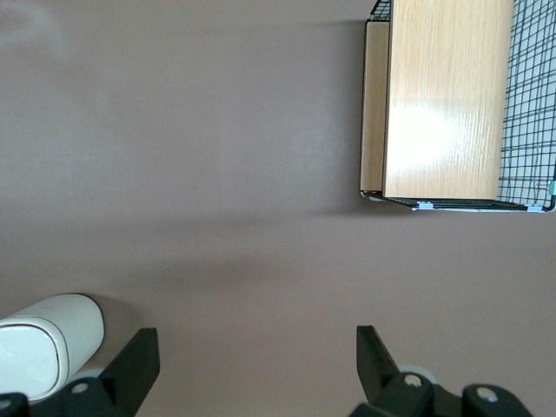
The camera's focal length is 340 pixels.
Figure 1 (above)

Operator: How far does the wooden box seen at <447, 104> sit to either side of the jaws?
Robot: 0.228 meters right.
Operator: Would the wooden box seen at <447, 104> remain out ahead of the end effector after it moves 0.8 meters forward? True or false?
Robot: false
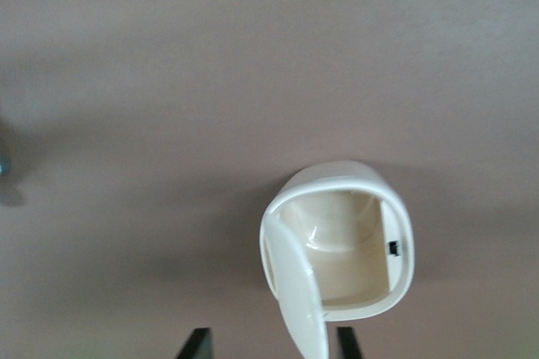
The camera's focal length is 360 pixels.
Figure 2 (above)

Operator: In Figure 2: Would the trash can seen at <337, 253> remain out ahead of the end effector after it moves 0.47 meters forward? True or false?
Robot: false
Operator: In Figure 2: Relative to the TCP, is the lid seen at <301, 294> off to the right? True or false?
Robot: true
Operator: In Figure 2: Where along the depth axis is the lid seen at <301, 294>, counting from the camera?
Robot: It's 0.283 meters away.
